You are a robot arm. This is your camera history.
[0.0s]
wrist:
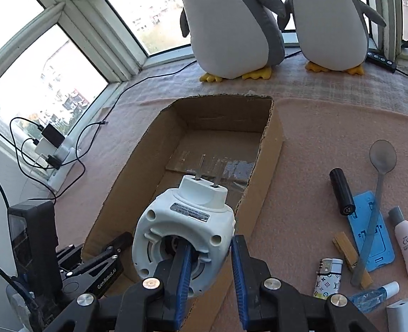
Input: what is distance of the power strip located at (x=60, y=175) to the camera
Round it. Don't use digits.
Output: forty-eight centimetres
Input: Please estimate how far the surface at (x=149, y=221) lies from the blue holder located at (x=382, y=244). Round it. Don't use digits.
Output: twenty centimetres
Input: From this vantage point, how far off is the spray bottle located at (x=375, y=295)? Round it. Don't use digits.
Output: eleven centimetres
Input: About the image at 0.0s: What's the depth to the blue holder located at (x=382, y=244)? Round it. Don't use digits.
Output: fourteen centimetres
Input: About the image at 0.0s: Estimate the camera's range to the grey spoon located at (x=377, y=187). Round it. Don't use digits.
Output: seventeen centimetres
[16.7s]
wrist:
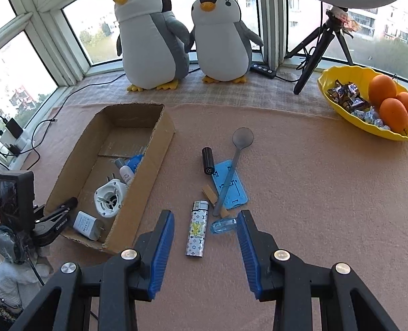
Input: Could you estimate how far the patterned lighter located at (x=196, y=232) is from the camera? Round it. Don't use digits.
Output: twenty-seven centimetres
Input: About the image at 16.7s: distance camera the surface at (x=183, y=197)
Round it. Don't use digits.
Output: thirty-two centimetres
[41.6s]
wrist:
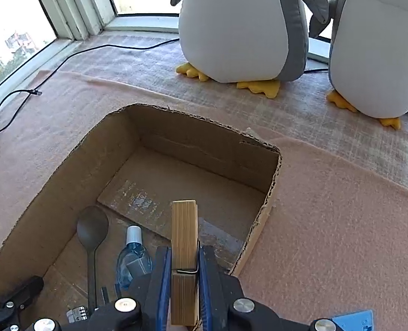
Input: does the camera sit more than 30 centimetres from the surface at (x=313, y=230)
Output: no
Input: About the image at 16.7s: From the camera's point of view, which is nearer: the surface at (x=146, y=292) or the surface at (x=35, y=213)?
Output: the surface at (x=146, y=292)
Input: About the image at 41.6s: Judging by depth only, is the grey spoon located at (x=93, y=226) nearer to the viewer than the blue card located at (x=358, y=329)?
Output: no
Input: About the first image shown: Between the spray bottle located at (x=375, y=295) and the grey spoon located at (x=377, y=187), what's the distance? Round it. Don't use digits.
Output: eleven centimetres
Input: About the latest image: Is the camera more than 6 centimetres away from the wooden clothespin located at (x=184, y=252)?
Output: yes
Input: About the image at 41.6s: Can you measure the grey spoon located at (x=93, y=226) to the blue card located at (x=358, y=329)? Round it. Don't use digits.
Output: twenty-five centimetres
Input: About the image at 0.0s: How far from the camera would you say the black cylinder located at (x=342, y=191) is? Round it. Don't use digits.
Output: eighteen centimetres
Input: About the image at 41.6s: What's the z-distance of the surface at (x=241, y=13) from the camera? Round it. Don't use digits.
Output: twenty-six centimetres
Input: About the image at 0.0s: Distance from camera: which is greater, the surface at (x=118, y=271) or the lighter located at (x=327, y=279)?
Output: the surface at (x=118, y=271)
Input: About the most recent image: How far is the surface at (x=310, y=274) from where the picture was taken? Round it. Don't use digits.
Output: nineteen centimetres
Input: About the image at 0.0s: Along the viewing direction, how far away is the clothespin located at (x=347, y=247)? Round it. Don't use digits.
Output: sixteen centimetres
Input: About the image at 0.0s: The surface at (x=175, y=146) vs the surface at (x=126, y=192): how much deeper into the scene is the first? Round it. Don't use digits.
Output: six centimetres
